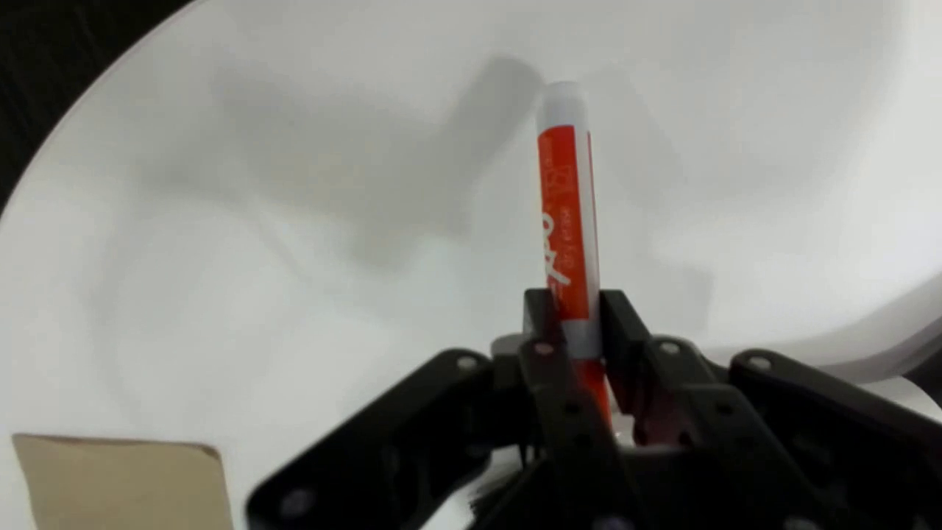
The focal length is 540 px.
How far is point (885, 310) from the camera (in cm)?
22.9
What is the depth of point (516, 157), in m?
0.21
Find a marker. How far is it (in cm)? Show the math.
Location: (564, 142)
Edges: (544, 253), (597, 249)
Size in pixels = √((597 - 544)² + (253 - 249)²) = 53 px
Physical size ≈ 1.6 cm
Distance = focal length × physical size / size in pixels = 540 × 1.6 / 53 = 16.3 cm
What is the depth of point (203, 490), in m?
0.28
